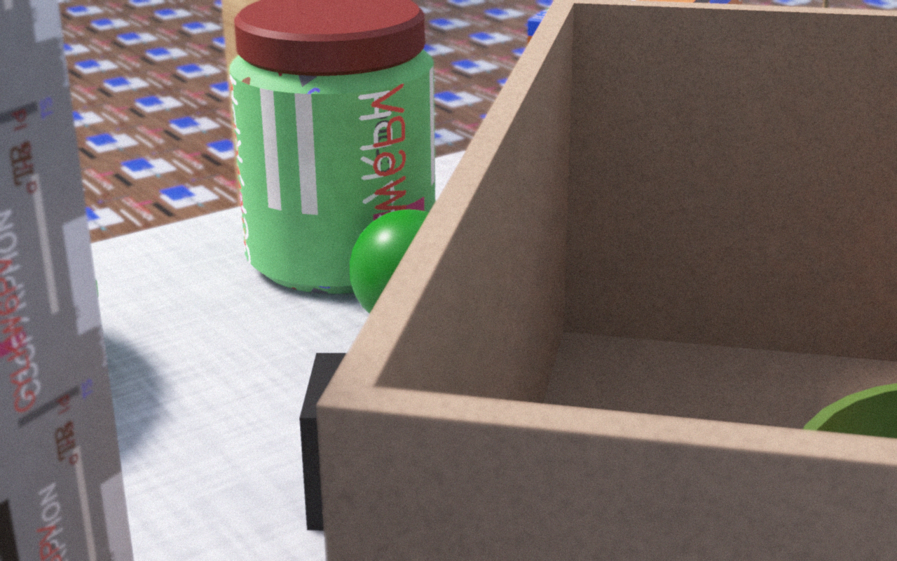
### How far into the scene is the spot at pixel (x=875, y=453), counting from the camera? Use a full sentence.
In this image, the depth of the spot at pixel (x=875, y=453) is roughly 7.1 in.

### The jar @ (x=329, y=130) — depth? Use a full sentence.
The estimated depth of the jar @ (x=329, y=130) from the camera is 18.5 in.

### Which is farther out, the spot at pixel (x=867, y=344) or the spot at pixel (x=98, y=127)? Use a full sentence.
Between the spot at pixel (x=867, y=344) and the spot at pixel (x=98, y=127), the one lying at greater depth is the spot at pixel (x=98, y=127).

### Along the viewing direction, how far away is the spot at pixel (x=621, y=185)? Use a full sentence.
The spot at pixel (x=621, y=185) is at a depth of 17.3 in.

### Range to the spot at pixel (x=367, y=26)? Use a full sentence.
The photo places the spot at pixel (x=367, y=26) at a depth of 18.4 in.

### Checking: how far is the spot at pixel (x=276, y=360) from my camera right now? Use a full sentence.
The depth of the spot at pixel (x=276, y=360) is 18.0 in.

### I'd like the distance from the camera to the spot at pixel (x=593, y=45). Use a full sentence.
The camera sees the spot at pixel (x=593, y=45) at a depth of 16.6 in.

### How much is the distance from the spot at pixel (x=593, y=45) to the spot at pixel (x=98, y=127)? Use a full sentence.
The spot at pixel (x=593, y=45) and the spot at pixel (x=98, y=127) are 110.8 in apart.

